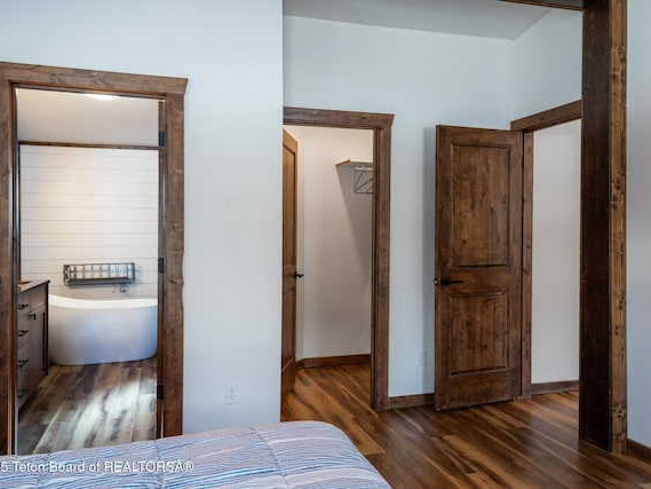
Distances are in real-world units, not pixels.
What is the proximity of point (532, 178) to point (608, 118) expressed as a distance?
3.52ft

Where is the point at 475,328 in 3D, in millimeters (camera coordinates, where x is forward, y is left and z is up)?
(3756, -1111, -619)

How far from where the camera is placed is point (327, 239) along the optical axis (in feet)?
16.0

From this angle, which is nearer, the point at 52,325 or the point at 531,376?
the point at 531,376

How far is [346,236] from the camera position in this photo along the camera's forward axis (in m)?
4.97

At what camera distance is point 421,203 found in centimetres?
383

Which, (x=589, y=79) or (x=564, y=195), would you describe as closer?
(x=589, y=79)

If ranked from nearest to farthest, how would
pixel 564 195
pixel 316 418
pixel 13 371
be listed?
1. pixel 13 371
2. pixel 316 418
3. pixel 564 195

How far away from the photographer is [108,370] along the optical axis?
15.4 ft

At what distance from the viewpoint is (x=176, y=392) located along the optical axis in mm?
2807

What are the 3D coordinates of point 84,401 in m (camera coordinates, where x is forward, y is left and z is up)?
(3.77, 1.78, -1.15)

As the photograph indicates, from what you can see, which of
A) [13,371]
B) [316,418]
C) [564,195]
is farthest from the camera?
[564,195]

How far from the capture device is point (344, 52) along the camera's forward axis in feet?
12.0

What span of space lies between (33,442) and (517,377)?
331 centimetres

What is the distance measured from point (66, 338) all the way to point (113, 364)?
487 mm

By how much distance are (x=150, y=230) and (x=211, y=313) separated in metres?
3.60

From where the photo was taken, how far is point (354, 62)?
3.69 m

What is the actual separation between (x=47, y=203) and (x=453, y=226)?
4.61 m

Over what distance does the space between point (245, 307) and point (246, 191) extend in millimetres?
660

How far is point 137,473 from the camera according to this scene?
1.29 meters

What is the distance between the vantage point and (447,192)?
11.9 feet

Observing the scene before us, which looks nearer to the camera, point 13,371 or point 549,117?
point 13,371

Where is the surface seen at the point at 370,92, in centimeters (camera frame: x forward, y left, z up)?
(370, -33, 111)
